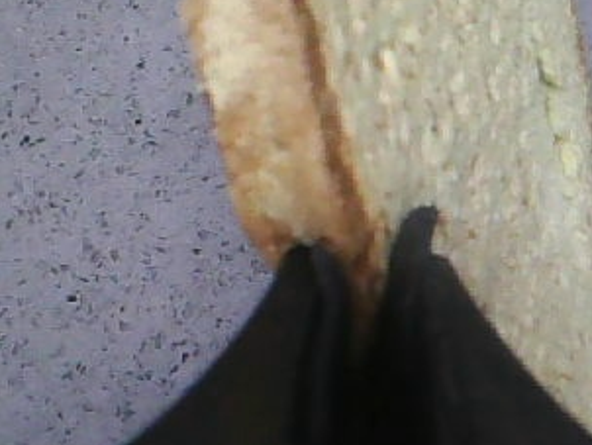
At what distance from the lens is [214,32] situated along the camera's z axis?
4.56 inches

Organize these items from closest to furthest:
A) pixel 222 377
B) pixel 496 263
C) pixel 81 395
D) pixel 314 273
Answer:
pixel 222 377, pixel 314 273, pixel 496 263, pixel 81 395

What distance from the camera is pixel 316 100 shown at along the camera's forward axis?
0.113m

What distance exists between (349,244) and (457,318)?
2.0 centimetres

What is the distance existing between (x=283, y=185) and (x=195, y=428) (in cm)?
4.1

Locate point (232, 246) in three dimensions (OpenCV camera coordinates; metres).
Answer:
(-0.018, 0.006, 0.281)

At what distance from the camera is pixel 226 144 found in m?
0.118

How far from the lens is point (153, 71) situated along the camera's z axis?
0.300 m

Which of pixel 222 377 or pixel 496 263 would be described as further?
pixel 496 263

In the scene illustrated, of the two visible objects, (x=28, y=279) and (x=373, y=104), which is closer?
(x=373, y=104)

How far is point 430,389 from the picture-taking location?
0.090 m

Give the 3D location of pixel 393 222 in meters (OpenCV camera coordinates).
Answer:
(0.012, 0.000, 0.122)

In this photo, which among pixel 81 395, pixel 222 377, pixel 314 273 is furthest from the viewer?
pixel 81 395

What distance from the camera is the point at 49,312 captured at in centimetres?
27.8

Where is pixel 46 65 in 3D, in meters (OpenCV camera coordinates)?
(-0.077, -0.049, 0.303)

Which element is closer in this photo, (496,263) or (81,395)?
(496,263)

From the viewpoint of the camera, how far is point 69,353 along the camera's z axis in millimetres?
274

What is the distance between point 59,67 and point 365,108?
204 millimetres

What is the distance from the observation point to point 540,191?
0.159 m

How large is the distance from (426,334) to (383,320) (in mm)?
17

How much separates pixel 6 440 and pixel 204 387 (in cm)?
19.5

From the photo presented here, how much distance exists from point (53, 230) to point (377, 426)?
18.9 cm

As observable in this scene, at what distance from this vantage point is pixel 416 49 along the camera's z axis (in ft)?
0.425
